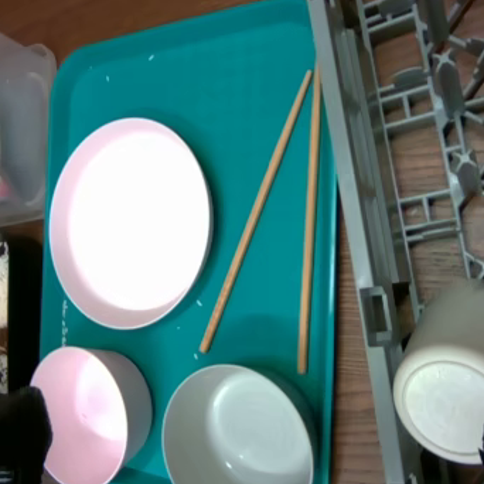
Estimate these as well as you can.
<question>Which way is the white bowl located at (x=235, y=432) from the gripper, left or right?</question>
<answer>left</answer>
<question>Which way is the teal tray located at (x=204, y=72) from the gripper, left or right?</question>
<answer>left</answer>
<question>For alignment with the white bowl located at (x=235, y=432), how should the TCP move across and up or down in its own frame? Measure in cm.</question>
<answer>2.4 to the left, 21.4 down</answer>
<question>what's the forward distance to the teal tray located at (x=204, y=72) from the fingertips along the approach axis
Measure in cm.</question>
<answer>35.1</answer>
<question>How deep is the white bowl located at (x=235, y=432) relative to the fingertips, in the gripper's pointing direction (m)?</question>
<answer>0.197</answer>
